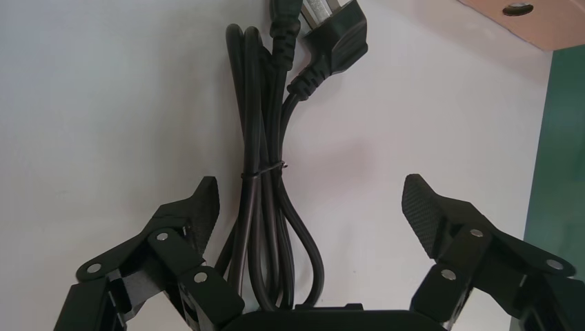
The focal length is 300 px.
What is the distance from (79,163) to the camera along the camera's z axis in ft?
0.436

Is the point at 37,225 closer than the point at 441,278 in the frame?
No

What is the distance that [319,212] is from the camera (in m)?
0.197

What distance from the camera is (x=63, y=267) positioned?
0.134 m

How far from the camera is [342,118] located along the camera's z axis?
19.9 cm

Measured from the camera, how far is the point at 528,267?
9.0 centimetres

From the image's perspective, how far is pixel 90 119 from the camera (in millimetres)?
134

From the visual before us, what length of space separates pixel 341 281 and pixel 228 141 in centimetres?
12.5

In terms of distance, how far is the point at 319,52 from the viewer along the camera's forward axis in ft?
0.563

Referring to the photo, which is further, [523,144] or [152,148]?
[523,144]

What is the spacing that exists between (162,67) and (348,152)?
12.2 cm

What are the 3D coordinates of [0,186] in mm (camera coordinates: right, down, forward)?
(-119, 7, 121)

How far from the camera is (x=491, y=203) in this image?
0.282m

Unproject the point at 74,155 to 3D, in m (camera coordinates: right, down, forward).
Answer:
(-0.097, -0.006, 0.132)

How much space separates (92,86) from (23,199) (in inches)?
2.18

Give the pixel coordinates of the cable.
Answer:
(259, 172)

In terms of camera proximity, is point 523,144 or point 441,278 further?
point 523,144

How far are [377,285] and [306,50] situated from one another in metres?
0.175
